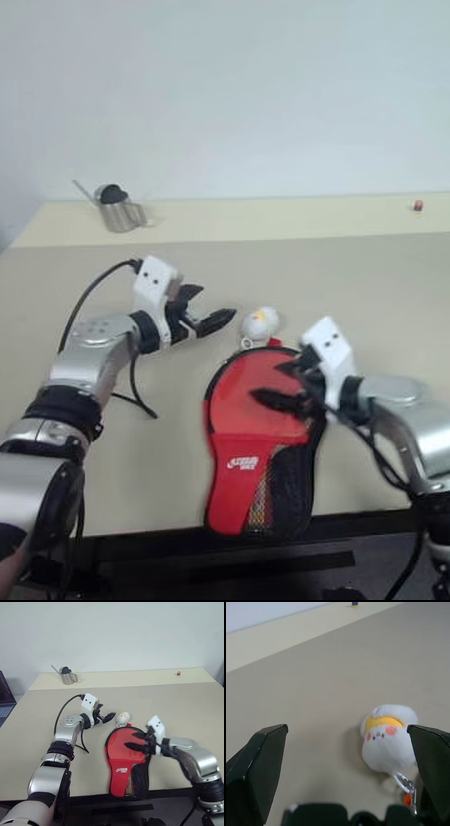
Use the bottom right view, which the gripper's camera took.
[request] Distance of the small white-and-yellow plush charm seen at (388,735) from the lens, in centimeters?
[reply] About 15.9 centimeters from the camera.
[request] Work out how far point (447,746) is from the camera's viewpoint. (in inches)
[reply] Somewhere near 2.8 inches.
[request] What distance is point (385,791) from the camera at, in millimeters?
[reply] Close to 171 millimeters.
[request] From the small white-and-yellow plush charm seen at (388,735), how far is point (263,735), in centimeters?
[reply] That's roughly 11.1 centimeters.
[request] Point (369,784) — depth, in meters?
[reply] 0.175 meters, roughly.
